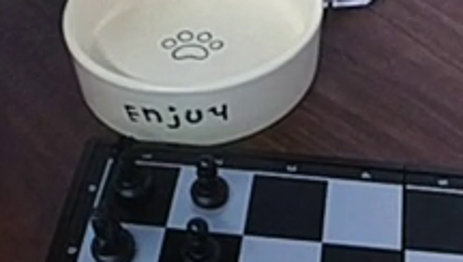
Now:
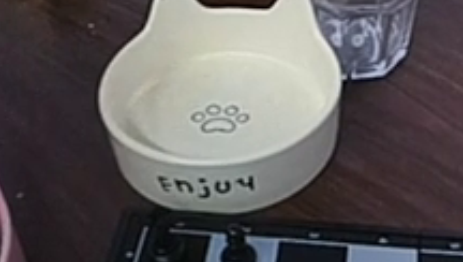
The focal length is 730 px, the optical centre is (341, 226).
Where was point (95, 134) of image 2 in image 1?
[59, 61]
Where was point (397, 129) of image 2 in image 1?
[381, 60]
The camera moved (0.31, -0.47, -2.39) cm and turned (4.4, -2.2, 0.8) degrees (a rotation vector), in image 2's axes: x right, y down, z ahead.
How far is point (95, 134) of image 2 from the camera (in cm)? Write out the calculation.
Same point in image 1: (59, 61)
Lens distortion: too large to triangulate
Depth ≈ 39.8 cm
